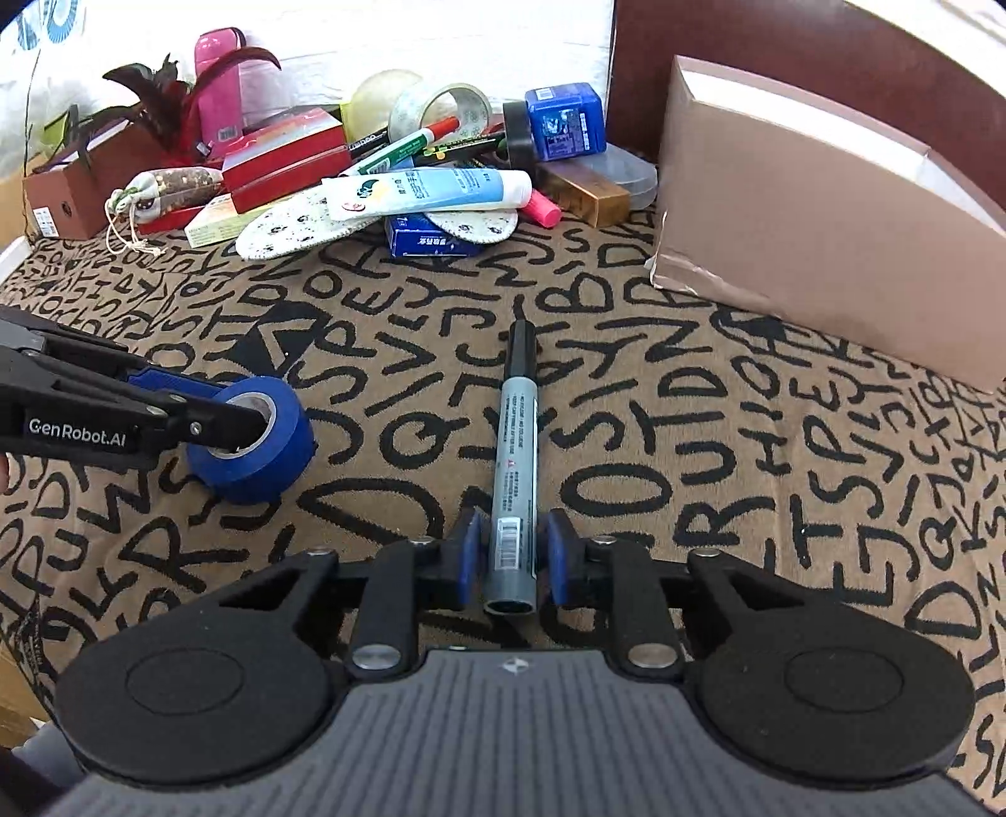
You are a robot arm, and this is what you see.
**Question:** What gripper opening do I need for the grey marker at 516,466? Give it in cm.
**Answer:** 1.6 cm

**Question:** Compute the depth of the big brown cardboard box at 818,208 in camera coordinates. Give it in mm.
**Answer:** 195 mm

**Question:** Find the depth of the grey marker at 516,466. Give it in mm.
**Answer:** 170 mm

